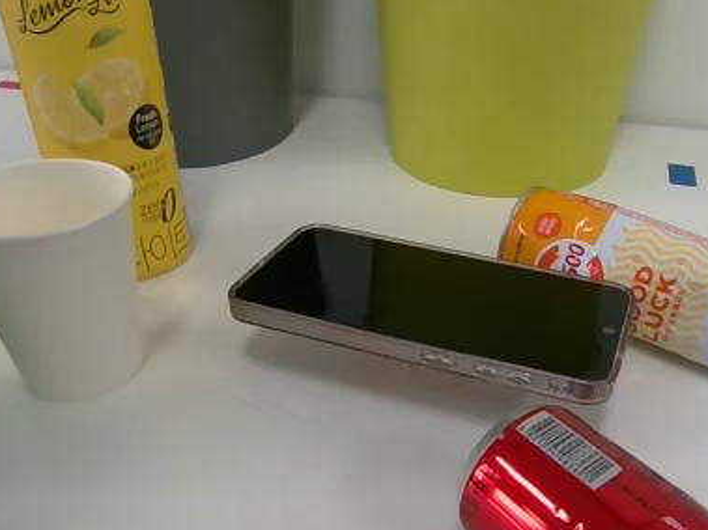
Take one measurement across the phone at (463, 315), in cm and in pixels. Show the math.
Physical span ≈ 16.1 cm
Edges: (249, 271), (623, 348)
Span in pixels = √((623 − 249)² + (348 − 271)²) = 382 px
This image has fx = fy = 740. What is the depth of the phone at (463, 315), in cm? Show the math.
Depth = focal length × physical span / span in pixels = 740 × 16.1 / 382 = 31.2 cm
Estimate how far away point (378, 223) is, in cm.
44.8
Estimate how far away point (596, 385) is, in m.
0.264
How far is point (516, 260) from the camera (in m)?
0.357
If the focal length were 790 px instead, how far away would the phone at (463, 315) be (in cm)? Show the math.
Depth = focal length × physical span / span in pixels = 790 × 16.1 / 382 = 33.3 cm
